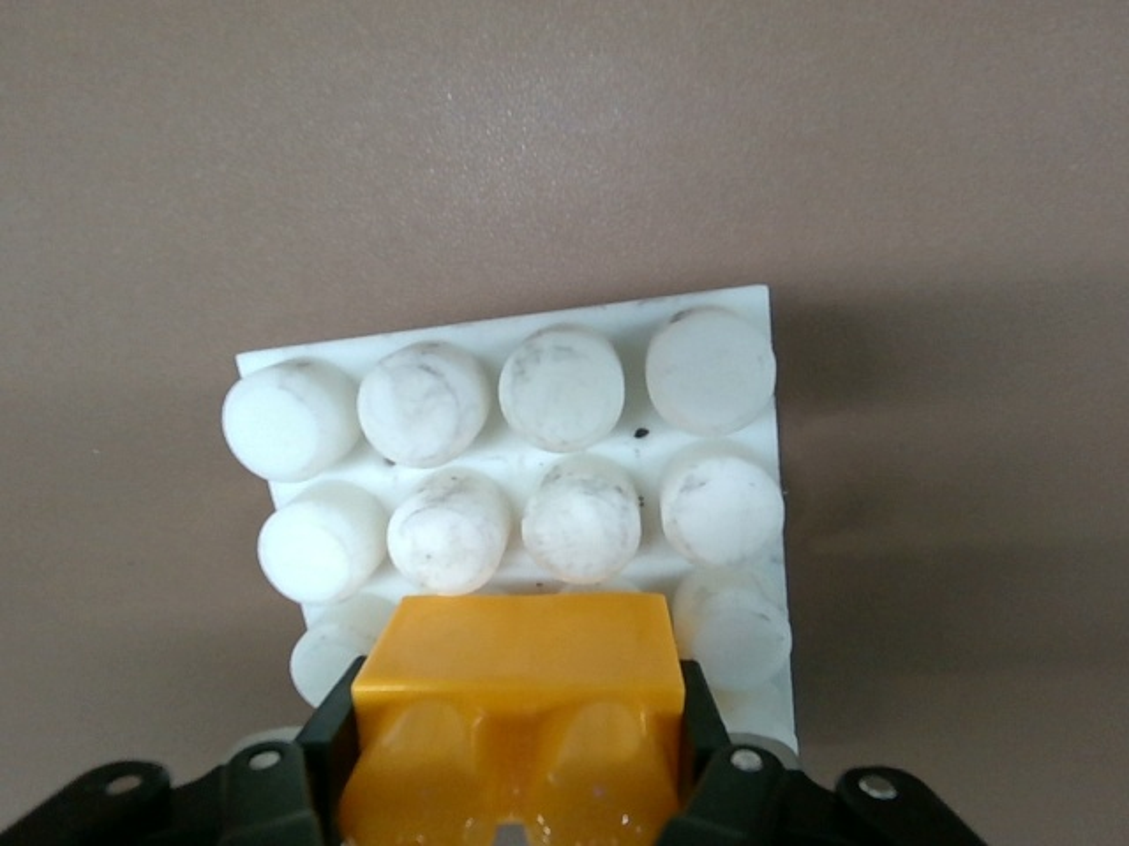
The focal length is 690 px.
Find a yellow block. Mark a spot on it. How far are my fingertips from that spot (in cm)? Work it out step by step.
Where the fingertips would meet: at (527, 688), depth ≈ 16.4 cm
Yellow block: at (512, 709), depth ≈ 12.4 cm
Forward = object depth − fingertip depth = 12.4 − 16.4 = -4.0 cm
Right of the fingertips ≈ 0.0 cm
Down from the fingertips ≈ -1.2 cm
Total distance = √(forward² + right² + down²) = √((-4.0)² + 0.0² + (-1.2)²) = 4.2 cm
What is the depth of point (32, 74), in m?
0.157
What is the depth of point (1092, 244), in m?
0.150
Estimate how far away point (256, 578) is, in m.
0.189
